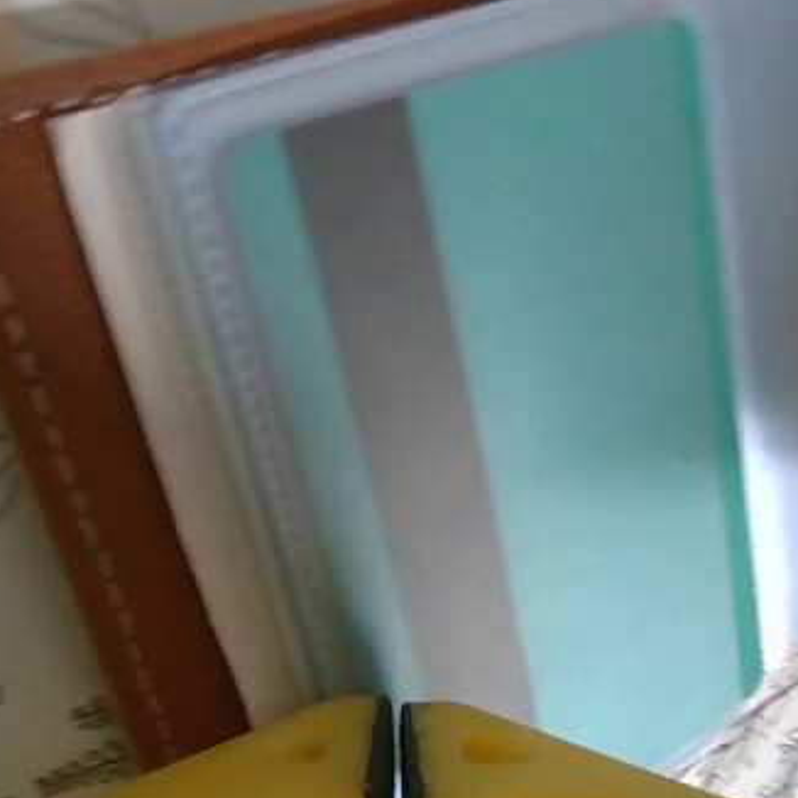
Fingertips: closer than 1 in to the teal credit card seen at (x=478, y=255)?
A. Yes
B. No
B
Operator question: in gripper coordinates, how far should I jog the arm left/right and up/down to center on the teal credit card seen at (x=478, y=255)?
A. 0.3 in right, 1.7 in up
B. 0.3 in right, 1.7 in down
A
